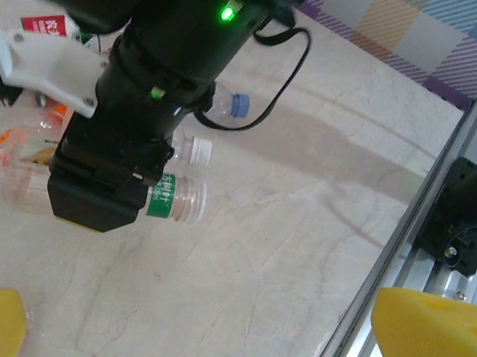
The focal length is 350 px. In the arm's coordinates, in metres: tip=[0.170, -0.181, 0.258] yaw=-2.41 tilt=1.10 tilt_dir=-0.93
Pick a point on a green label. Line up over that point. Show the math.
Green label: at (169, 196)
Where the gripper would land: below the image
Gap right in the image ≈ 0.007 m
Gap up in the image ≈ 0.139 m
Image right, in the arm's axes = (cos(yaw), sin(yaw)) = (cos(-2.41), sin(-2.41)) = (-0.744, -0.668)
Image up, in the arm's axes = (-sin(yaw), cos(yaw)) = (0.668, -0.744)
Move = gap right * image right + gap up * image up = 0.007 * (-0.744, -0.668) + 0.139 * (0.668, -0.744) = (0.088, -0.108) m
Target = tip + move = (0.170, -0.181) + (0.088, -0.108) = (0.258, -0.289) m
Length of the move = sqrt(0.088^2 + (-0.108)^2) = 0.139 m
Lined up already (within 0.02 m)? 0.139 >= 0.02, so no
